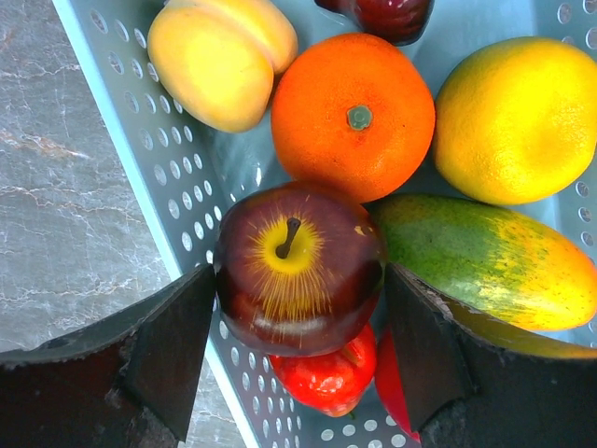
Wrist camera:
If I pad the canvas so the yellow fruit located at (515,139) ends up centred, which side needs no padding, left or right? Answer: left
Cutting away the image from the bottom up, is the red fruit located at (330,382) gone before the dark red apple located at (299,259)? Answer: yes
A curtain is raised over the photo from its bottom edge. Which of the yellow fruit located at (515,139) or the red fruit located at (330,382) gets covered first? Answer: the red fruit
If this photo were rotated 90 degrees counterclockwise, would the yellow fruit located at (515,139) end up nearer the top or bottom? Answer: top
